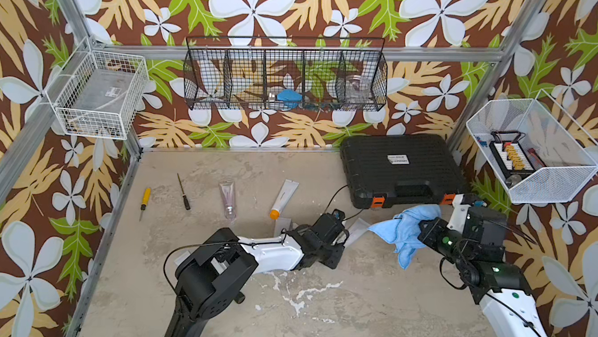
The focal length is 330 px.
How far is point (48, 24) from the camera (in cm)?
80.3
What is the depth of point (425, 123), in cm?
119.0
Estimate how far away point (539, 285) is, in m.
0.83
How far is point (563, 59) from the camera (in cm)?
76.6
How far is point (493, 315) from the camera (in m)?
0.52
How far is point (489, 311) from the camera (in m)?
0.53
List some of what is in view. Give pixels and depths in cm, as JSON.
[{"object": "black box in basket", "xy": [509, 154], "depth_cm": 84.6}, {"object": "black wire basket", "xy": [228, 74], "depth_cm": 99.4}, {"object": "black plastic tool case", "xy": [386, 170], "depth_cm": 110.2}, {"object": "blue item in basket", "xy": [290, 97], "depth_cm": 96.3}, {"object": "yellow handle screwdriver", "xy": [147, 193], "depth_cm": 109.5}]
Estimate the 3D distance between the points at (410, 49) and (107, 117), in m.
0.84
